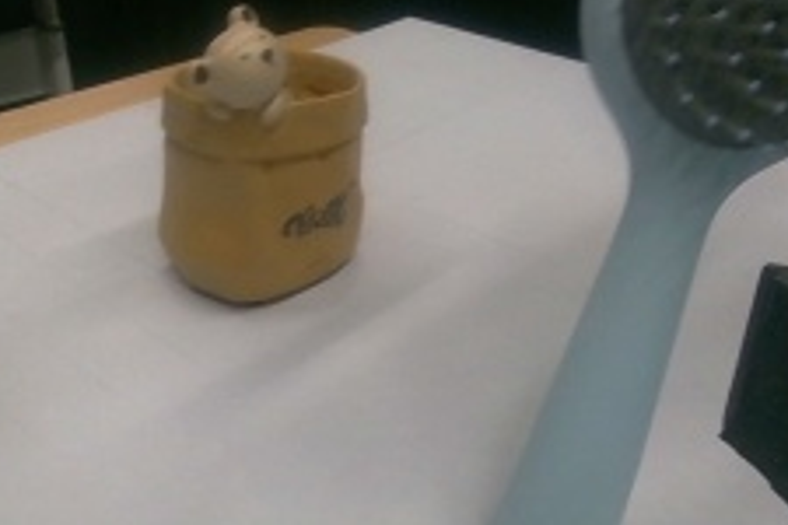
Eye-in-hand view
The distance between the lens and the small tan pouch is 0.267 m.
From the image, the width of the small tan pouch is estimated at 0.071 m.
